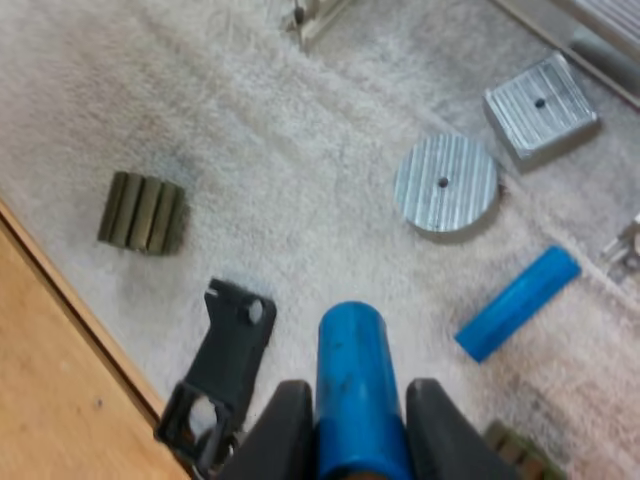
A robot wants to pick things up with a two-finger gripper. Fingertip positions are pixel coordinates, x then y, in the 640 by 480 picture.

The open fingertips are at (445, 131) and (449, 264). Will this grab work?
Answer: Yes

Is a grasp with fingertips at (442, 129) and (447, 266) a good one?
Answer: Yes

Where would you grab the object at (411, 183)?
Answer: [[425, 118], [472, 279]]

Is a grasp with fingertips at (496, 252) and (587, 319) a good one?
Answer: Yes

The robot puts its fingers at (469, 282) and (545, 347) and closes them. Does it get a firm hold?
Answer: Yes

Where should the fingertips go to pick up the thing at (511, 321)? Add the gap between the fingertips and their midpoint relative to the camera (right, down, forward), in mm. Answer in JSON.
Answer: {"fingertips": [[486, 276], [549, 336]], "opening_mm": 40, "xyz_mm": [90, 27, 291]}

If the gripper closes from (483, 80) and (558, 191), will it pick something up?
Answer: Yes

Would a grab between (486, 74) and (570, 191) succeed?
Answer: Yes

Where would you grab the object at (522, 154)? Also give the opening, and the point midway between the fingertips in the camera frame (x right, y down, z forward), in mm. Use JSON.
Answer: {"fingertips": [[503, 65], [578, 184]], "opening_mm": 74, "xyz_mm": [104, -62, 302]}

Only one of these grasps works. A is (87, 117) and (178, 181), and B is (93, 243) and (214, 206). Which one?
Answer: B

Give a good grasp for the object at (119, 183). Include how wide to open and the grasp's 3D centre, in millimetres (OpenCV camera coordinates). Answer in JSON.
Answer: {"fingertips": [[106, 186], [205, 256]], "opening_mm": 84, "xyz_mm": [-102, -18, 359]}

